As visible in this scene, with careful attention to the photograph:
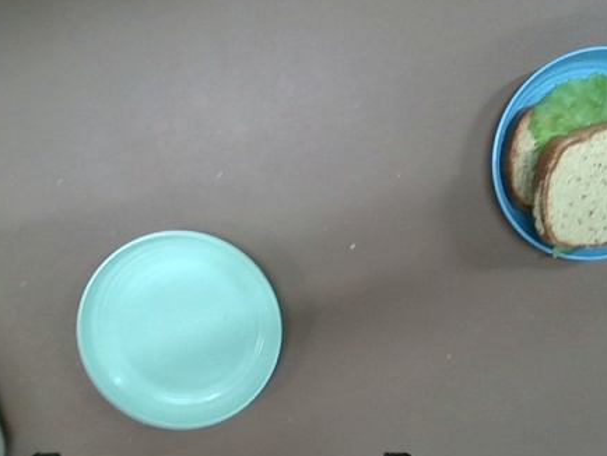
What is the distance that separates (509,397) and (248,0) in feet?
1.573

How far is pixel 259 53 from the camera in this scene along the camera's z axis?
520mm

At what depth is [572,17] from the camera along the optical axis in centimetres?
54.6

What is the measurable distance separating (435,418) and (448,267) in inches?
6.38

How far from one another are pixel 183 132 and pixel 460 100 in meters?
0.269

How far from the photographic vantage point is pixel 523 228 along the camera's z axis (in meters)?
0.541

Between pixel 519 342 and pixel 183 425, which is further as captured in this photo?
pixel 519 342

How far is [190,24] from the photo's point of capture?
0.511m

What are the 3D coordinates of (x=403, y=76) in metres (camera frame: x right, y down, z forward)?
(0.094, -0.144, 0.535)

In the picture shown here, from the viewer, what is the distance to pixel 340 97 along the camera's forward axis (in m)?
0.531

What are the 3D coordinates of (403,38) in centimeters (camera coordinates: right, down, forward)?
(9.3, -17.9, 53.2)

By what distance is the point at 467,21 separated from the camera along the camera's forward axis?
0.536 metres

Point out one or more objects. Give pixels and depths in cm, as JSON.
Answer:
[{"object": "blue plate", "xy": [501, 155], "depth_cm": 54.8}]

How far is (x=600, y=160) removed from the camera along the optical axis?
0.489 meters

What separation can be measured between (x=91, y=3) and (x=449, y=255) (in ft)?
1.382

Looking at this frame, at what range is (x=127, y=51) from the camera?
0.507 meters

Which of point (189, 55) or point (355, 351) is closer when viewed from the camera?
point (189, 55)
